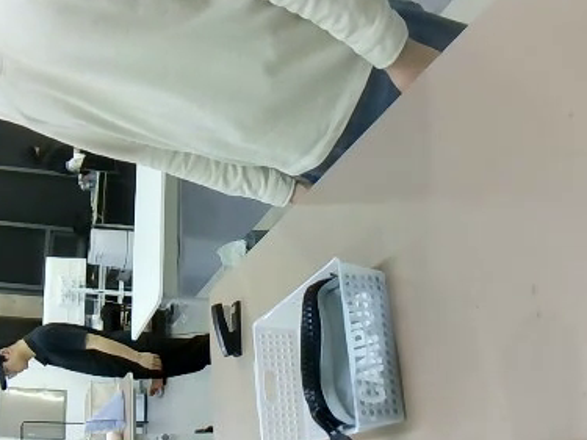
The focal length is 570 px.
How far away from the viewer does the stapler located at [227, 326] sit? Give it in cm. 119.4 cm.
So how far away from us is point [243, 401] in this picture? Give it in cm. 109.8 cm.
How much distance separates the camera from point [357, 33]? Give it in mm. 681 mm.
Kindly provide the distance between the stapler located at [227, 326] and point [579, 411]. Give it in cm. 87.0 cm.
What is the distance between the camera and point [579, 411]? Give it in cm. 41.7 cm.
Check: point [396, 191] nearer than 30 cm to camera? Nope.
